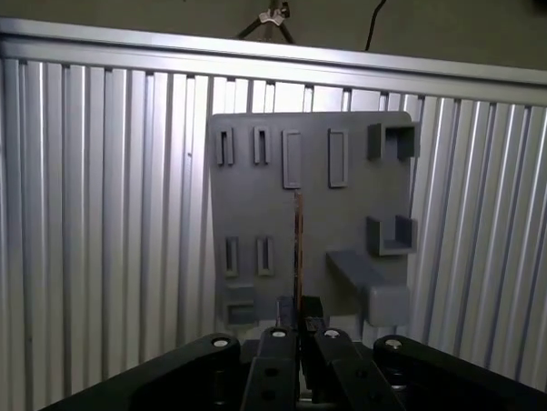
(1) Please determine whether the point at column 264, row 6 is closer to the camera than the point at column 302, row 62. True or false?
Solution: false
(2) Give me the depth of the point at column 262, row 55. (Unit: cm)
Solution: 35.8 centimetres
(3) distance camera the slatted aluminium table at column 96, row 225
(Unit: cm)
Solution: 36.3 centimetres
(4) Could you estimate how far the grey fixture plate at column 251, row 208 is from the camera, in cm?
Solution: 36.7 centimetres
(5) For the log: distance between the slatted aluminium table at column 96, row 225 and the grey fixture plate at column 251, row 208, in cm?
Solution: 15.9 centimetres
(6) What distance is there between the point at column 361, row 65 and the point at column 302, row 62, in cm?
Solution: 6.1 centimetres
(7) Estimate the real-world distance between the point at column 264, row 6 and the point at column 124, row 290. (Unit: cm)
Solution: 98.8 centimetres
